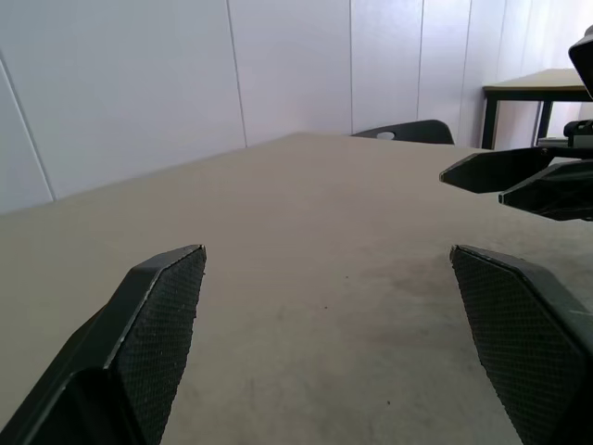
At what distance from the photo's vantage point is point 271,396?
18.7cm

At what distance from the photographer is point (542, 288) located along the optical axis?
7.1cm

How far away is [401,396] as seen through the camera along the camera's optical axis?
18.1 cm

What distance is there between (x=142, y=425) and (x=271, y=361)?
0.151m

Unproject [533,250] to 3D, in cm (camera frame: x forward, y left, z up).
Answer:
(30.4, -19.6, -2.2)

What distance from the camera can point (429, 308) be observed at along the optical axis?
0.798ft

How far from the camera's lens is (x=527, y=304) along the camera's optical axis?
71mm

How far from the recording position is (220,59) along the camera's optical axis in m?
0.742

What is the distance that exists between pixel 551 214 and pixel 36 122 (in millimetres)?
661

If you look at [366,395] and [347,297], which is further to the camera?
[347,297]

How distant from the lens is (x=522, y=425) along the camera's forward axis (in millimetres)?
73

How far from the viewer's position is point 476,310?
0.093 m

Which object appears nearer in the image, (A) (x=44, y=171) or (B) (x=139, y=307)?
(B) (x=139, y=307)

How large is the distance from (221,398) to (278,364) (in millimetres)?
35

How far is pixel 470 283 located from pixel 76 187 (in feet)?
2.196

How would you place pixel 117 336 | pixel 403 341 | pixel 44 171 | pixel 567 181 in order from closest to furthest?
1. pixel 117 336
2. pixel 567 181
3. pixel 403 341
4. pixel 44 171

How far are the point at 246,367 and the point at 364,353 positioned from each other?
0.068 metres

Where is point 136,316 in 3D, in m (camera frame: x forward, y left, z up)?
(0.066, 0.029, -0.016)

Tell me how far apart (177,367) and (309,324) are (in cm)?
16.2

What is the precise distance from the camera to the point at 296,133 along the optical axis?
0.920 m

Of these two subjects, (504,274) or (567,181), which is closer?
(504,274)

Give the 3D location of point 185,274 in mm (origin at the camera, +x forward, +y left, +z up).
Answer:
(92, 28, -13)

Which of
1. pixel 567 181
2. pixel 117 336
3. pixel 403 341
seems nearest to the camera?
pixel 117 336
